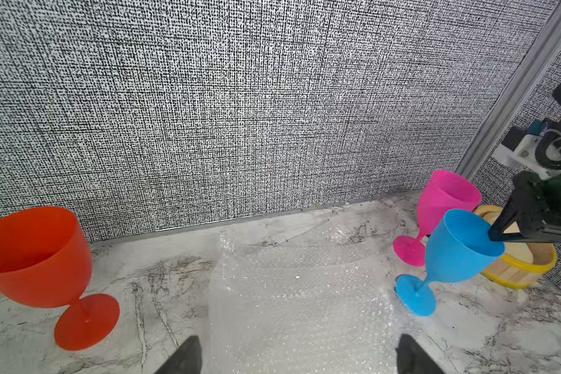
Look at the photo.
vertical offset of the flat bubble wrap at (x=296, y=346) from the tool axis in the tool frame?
25.9cm down
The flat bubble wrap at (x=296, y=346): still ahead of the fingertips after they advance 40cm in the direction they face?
no
